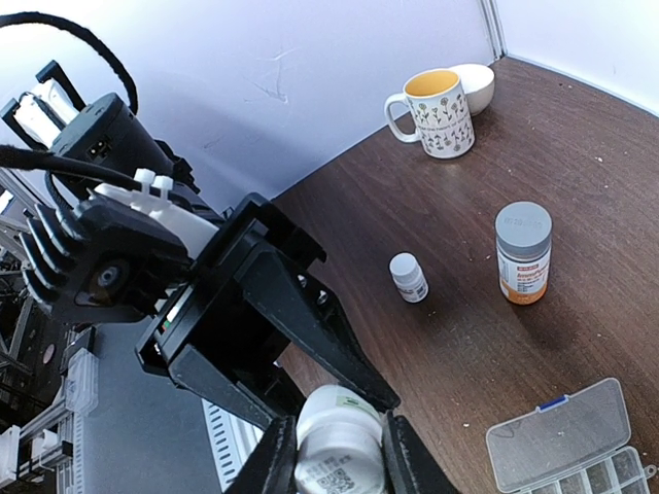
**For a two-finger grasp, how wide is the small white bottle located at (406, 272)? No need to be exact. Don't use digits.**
three centimetres

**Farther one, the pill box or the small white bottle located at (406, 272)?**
the small white bottle

